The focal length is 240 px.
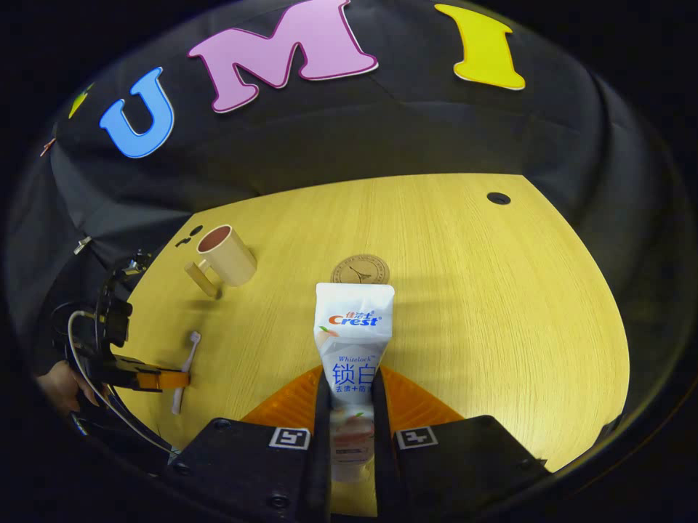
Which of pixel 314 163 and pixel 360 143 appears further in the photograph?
pixel 314 163

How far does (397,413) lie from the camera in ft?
0.272

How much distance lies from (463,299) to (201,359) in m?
0.418

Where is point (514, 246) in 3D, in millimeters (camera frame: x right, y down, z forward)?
(294, -32, 341)

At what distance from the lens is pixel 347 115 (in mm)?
424

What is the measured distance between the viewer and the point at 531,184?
463 millimetres

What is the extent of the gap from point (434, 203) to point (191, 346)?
1.912ft

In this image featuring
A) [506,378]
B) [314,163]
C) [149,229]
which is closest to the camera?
[506,378]

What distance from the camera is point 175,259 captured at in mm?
553

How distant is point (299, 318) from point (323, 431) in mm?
265

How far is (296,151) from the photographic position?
51.8 centimetres

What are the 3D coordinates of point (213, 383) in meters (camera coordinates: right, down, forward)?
(-0.204, 0.206, 0.262)

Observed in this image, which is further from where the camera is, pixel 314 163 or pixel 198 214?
pixel 198 214

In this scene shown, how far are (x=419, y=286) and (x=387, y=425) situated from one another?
10.58 inches

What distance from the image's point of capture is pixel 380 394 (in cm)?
10.3

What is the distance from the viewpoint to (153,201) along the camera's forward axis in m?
0.614

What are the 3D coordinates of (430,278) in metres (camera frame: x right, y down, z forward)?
(0.120, 0.028, 0.331)

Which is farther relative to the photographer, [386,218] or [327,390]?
[386,218]

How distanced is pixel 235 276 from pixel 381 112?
1.609 feet

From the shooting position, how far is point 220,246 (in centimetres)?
35.1

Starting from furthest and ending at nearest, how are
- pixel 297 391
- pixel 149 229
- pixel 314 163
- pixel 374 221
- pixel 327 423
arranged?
pixel 149 229, pixel 314 163, pixel 374 221, pixel 297 391, pixel 327 423

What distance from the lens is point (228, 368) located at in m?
0.280

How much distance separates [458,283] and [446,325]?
79mm
